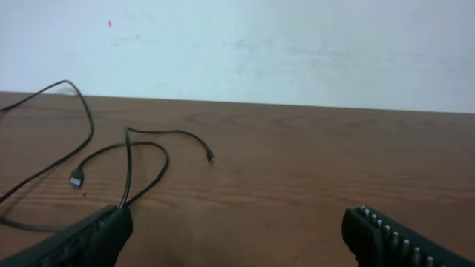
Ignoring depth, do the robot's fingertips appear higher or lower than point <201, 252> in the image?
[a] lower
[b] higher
b
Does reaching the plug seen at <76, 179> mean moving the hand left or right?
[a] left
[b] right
a
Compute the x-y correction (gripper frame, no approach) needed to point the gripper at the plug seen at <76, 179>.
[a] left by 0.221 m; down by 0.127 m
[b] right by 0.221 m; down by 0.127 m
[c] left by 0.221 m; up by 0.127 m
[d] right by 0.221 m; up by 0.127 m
a
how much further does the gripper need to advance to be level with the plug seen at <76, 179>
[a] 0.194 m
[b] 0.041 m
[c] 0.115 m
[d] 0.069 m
a
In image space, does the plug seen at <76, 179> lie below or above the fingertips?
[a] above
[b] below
a
